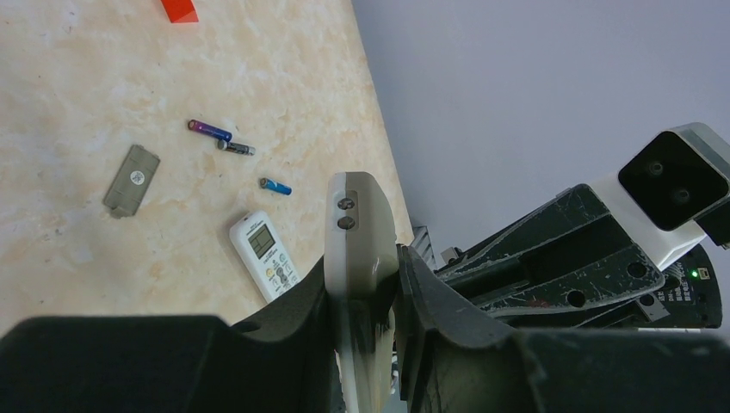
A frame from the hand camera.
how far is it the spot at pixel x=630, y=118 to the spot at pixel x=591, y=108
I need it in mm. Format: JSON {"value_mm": 60}
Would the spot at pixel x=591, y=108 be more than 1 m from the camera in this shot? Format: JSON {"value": false}
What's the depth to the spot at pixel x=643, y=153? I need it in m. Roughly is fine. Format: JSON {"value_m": 0.20}
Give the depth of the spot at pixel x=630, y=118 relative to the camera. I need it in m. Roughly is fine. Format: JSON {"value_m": 0.61}
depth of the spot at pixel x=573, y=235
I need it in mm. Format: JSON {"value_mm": 191}
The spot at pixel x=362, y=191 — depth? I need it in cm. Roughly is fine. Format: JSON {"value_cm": 12}
